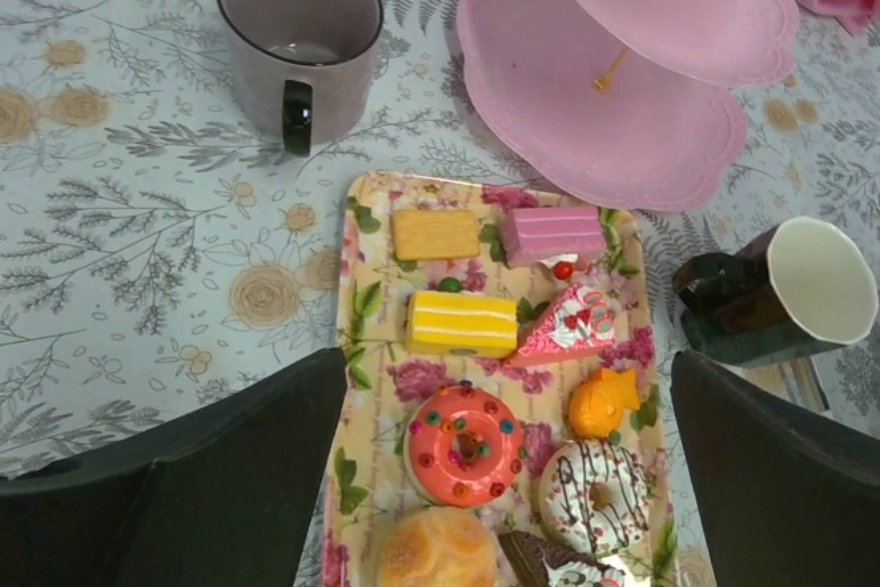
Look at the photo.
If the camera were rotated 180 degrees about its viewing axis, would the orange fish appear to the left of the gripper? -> yes
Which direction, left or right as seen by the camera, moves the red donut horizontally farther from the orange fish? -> left
